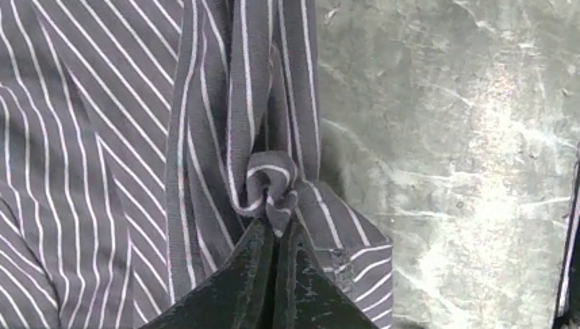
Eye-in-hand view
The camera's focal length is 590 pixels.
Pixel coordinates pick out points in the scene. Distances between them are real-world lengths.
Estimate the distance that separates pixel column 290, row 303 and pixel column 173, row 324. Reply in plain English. Estimated: 0.7 inches.
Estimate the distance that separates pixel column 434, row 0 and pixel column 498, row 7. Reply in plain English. Estimated: 0.8 inches.
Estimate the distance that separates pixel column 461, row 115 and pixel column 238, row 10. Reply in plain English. Estimated: 3.5 inches.
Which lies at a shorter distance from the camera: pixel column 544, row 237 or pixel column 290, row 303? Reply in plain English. Pixel column 290, row 303 is closer to the camera.
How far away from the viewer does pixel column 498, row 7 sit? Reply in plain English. Estimated at 7.4 inches.
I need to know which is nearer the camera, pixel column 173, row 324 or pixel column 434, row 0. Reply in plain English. That would be pixel column 173, row 324.
